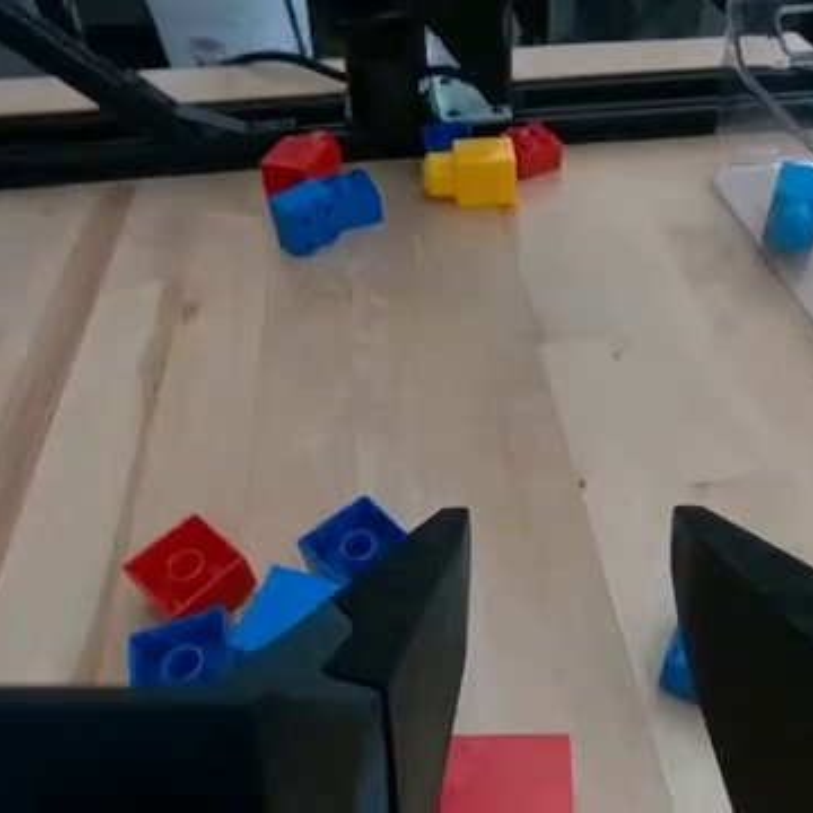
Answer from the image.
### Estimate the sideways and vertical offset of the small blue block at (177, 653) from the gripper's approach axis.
left by 11.6 cm and down by 10.3 cm

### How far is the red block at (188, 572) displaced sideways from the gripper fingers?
left by 12.5 cm

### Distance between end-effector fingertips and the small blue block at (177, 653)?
18.4 cm

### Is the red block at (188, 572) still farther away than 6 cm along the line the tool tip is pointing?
yep

